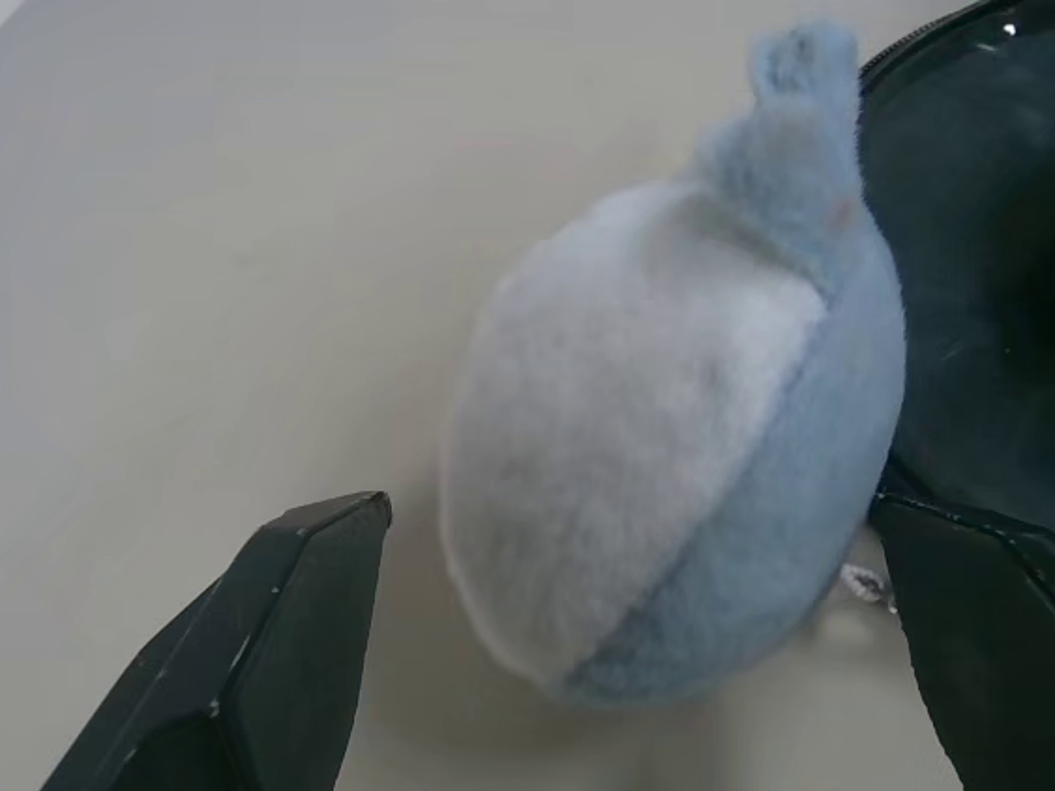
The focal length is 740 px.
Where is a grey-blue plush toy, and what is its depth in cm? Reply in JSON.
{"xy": [679, 394], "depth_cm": 7.5}
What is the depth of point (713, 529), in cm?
7.6
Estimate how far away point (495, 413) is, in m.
0.087
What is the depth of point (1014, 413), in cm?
11.7
